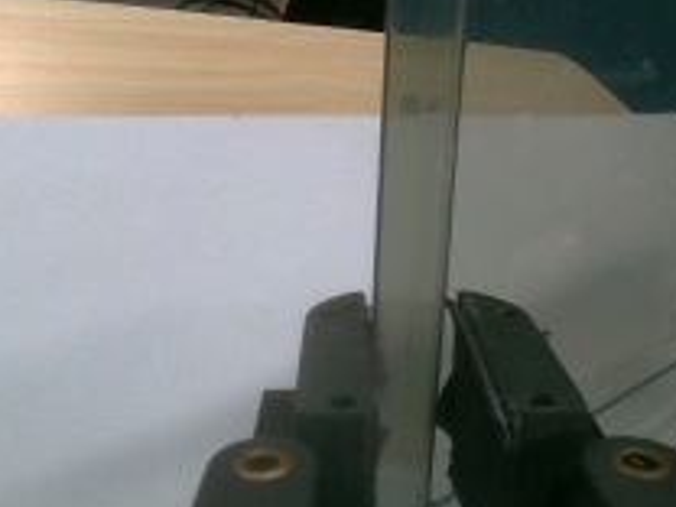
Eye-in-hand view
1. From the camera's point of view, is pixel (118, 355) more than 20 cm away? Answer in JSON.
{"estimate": false}
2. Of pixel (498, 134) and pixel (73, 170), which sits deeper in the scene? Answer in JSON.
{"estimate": "pixel (73, 170)"}
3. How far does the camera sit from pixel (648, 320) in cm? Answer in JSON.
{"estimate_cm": 19.1}
